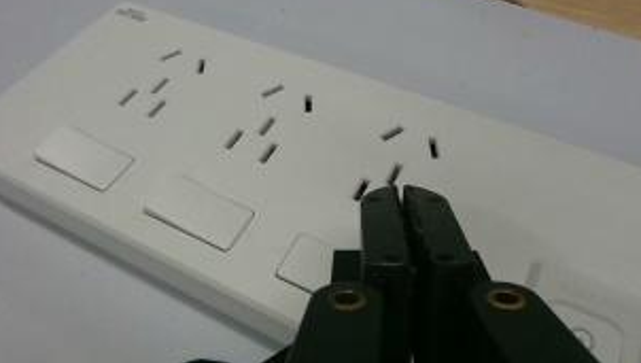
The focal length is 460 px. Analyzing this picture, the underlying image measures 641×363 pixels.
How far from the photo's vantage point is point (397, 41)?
206 millimetres

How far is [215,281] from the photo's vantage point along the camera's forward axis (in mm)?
120

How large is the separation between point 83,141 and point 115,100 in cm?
1.9

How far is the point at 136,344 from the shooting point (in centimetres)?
13.6

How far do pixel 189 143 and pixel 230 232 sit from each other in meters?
0.037

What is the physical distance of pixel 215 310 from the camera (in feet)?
0.460

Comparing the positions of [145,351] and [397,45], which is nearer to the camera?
[145,351]

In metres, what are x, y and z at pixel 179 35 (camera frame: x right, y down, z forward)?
(-0.052, -0.055, 0.180)

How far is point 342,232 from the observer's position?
12.3 centimetres

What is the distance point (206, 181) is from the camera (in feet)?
0.452

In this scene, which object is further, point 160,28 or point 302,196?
point 160,28

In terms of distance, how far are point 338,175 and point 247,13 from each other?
127mm

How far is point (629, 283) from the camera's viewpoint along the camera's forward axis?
10.7cm

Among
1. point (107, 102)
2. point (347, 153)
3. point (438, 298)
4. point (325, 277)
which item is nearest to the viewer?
point (438, 298)

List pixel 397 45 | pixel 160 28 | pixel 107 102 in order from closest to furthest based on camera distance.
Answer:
pixel 107 102 < pixel 160 28 < pixel 397 45

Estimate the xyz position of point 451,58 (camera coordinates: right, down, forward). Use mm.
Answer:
(57, -53, 197)

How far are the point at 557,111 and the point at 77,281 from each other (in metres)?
0.181

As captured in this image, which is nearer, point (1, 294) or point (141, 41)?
point (1, 294)

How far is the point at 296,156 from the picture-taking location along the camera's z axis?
0.461 ft

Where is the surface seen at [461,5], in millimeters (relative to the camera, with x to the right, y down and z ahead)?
(68, -84, 218)

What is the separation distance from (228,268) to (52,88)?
0.328 ft

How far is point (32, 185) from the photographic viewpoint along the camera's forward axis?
14.4cm

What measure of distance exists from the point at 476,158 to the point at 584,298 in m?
0.049
